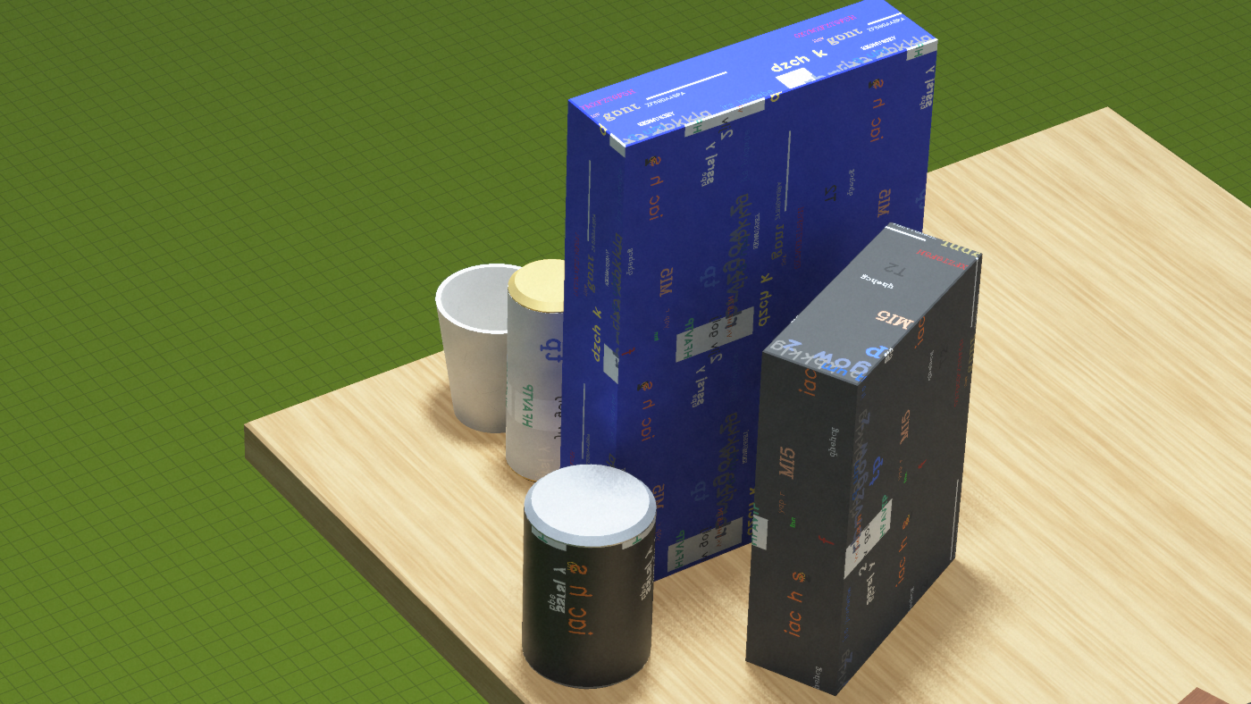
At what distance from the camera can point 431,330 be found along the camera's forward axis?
14.298ft

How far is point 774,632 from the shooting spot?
243.7 centimetres

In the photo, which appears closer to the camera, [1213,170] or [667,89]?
[667,89]

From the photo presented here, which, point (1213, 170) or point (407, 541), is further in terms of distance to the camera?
point (1213, 170)

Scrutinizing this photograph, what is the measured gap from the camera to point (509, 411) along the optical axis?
2.575 meters

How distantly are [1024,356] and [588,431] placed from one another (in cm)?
37.5

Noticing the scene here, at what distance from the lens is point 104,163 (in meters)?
4.594

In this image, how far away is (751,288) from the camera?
243.7 cm

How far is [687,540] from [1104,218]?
476mm

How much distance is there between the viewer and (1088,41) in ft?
15.912

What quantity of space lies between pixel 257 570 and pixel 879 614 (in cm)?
165.1

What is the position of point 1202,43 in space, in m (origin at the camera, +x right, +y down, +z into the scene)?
(0.651, -0.349, 4.853)

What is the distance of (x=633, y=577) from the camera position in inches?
94.39

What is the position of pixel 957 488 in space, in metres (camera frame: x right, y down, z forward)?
(0.194, 0.079, 2.507)

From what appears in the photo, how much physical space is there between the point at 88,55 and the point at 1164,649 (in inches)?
98.94

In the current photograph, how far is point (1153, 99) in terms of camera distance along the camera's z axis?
4753 millimetres

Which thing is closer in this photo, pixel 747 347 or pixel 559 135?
pixel 747 347

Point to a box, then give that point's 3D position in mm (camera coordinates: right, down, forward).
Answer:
(860, 456), at (129, 57, 2349)
